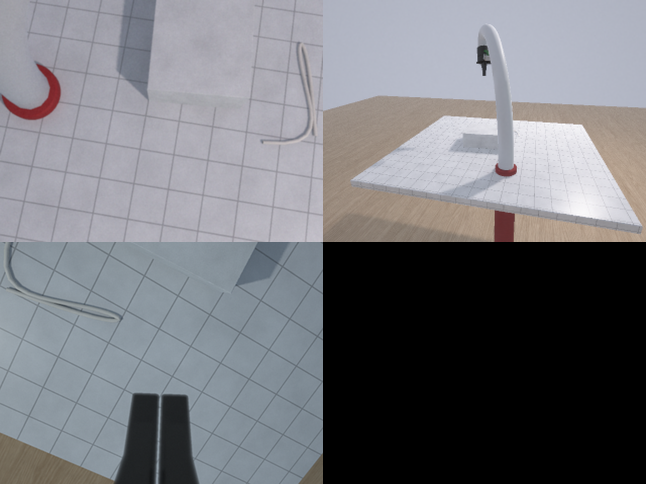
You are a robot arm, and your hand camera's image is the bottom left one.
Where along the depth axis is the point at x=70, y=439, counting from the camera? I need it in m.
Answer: About 0.467 meters from the camera.
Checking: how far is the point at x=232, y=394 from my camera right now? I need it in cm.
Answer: 46.0 centimeters or so.
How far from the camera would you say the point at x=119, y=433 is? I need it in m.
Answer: Around 0.468 meters.
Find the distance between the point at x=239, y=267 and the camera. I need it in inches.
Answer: Estimated at 13.1 inches.
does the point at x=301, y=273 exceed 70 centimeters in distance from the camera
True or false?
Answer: false
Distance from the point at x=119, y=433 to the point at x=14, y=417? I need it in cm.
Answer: That's roughly 16.4 centimeters.
